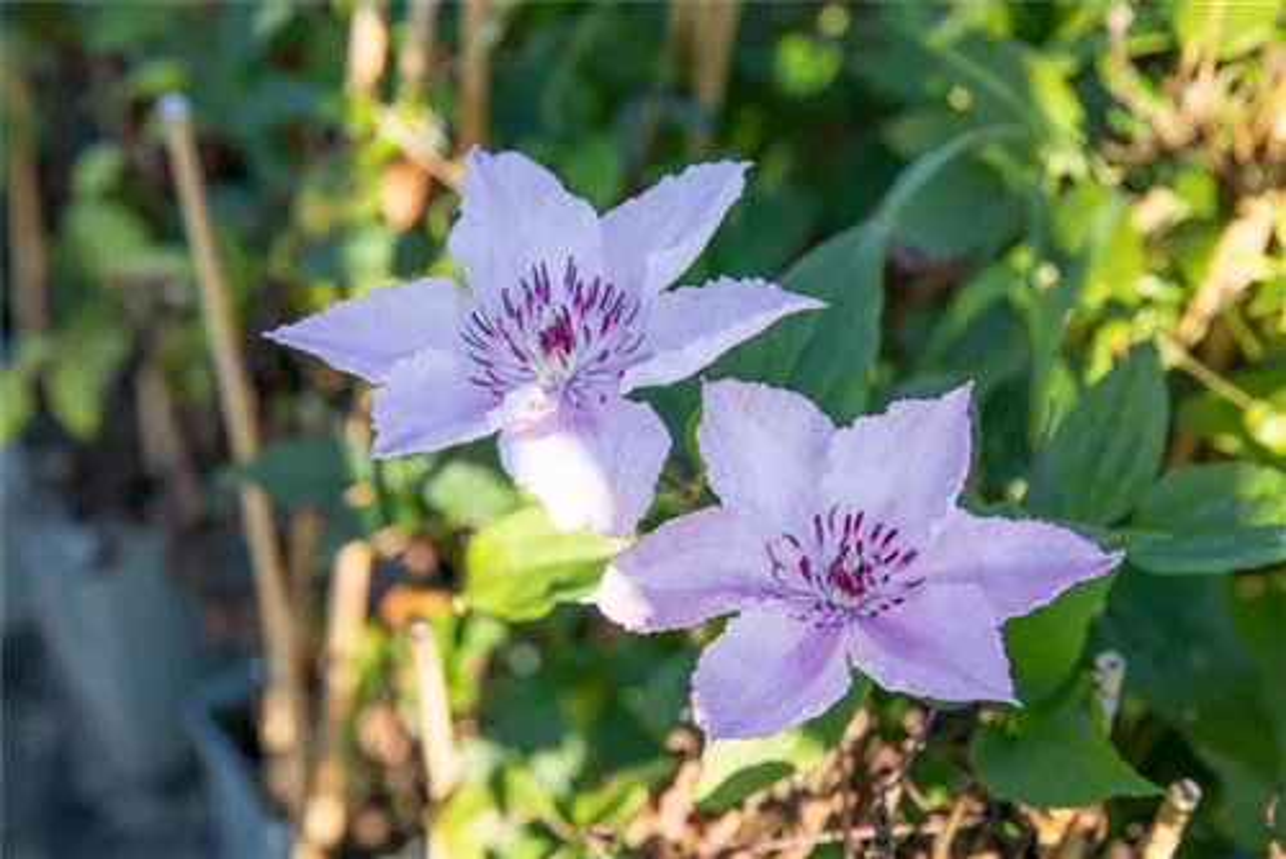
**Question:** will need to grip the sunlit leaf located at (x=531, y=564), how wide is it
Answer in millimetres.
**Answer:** About 26 mm

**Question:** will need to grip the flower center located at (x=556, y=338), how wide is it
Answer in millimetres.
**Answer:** About 38 mm

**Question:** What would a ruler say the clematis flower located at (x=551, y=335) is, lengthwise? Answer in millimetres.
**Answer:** About 122 mm

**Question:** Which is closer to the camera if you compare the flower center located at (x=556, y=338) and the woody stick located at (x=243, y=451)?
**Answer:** The flower center

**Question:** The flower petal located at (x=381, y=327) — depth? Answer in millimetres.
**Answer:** About 620 mm

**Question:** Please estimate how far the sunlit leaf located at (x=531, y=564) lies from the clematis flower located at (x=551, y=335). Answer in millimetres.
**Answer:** About 89 mm

